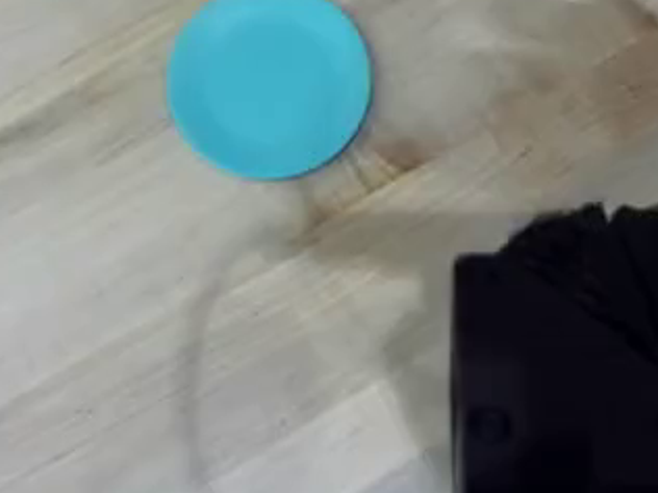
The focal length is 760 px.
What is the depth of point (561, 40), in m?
0.453
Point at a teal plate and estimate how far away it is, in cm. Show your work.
Pixel: (269, 82)
Endpoints: (167, 81), (373, 81)
Span in the image = 373 - 167 = 206 px
True span ≈ 11.7 cm
Depth = focal length * true span / span in the image = 760 * 11.7 / 206 = 43.2 cm
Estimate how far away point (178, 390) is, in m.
0.412
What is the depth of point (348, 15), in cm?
44.8
